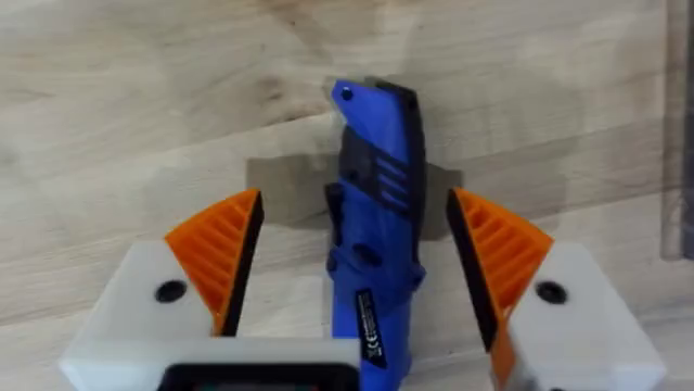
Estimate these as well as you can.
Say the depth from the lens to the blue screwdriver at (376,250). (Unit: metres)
0.211 metres.

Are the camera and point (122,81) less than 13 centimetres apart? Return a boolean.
False

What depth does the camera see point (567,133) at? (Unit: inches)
9.2 inches.

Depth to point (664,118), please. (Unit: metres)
0.229 metres.

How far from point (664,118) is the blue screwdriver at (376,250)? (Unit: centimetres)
18.5 centimetres.

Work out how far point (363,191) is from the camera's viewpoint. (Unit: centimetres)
20.7 centimetres.

